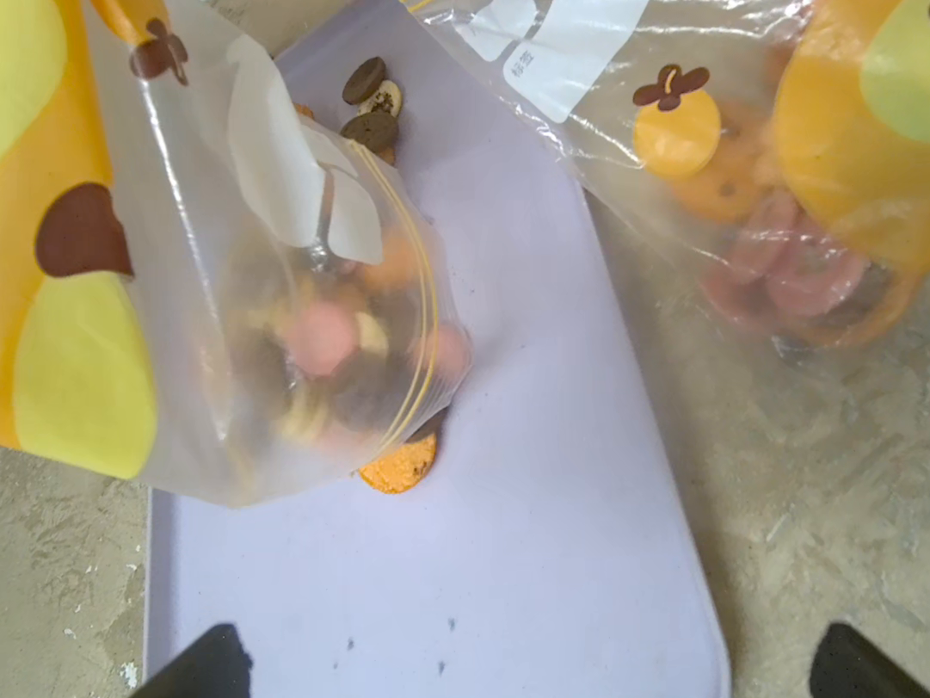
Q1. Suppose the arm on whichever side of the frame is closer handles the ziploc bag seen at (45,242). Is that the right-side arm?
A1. No.

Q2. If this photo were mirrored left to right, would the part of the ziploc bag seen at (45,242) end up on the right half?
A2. Yes.

